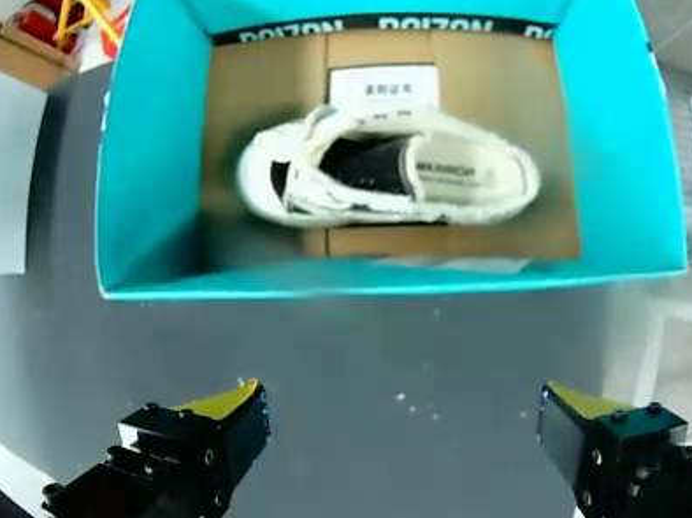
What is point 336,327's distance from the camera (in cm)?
35.4

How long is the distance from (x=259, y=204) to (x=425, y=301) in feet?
0.57

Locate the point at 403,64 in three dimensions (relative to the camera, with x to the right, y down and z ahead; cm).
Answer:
(5.2, -19.9, 33.8)

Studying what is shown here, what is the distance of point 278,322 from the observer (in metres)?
0.36

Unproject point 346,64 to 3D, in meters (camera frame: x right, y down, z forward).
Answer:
(-0.005, -0.201, 0.347)

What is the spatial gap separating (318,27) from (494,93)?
0.641 ft

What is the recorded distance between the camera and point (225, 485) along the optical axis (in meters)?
0.08

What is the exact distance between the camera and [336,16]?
0.32 m

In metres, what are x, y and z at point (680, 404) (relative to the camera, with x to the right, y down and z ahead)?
(0.408, 0.188, 0.294)

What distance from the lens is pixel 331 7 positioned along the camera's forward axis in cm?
30.6

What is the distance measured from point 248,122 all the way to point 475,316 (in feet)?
0.99

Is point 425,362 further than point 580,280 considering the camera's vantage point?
Yes

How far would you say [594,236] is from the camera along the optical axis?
0.28 m

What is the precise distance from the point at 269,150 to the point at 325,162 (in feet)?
0.16

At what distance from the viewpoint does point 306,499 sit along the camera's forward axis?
14.29 inches

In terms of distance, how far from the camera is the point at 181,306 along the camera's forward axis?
0.38 m

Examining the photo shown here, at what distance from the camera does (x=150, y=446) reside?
2.75 inches

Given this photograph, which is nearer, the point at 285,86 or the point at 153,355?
the point at 285,86

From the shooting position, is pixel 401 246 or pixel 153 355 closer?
pixel 401 246

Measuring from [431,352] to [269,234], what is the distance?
0.633ft

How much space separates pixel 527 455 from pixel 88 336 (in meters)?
0.56
